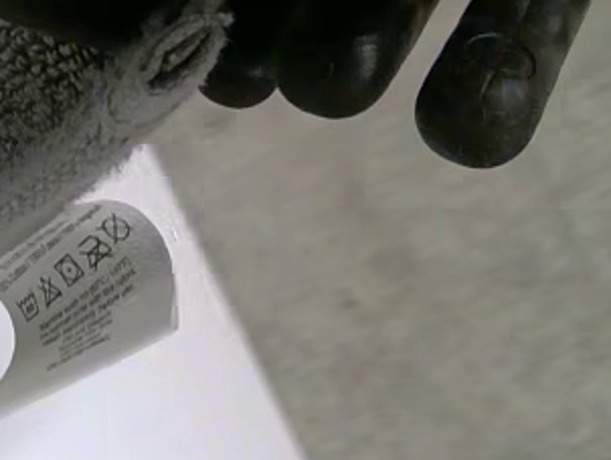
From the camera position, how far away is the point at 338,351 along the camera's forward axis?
72.6cm

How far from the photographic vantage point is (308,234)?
0.72 metres

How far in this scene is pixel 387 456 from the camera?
0.73 meters

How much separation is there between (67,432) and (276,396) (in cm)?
26.9

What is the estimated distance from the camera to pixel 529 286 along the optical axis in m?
0.67

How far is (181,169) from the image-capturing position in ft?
2.42

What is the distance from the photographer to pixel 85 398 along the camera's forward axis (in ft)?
1.76

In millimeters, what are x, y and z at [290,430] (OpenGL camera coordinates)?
(-15, -182, -748)

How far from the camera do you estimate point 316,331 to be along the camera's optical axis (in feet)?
2.39

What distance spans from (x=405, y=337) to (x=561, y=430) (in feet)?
0.47

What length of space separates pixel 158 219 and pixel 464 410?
308 millimetres

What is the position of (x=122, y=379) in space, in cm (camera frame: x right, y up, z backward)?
(-13.1, -10.6, -56.9)

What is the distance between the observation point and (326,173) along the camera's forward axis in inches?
27.70

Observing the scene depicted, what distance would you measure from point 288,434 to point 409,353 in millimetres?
136

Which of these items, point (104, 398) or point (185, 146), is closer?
point (104, 398)
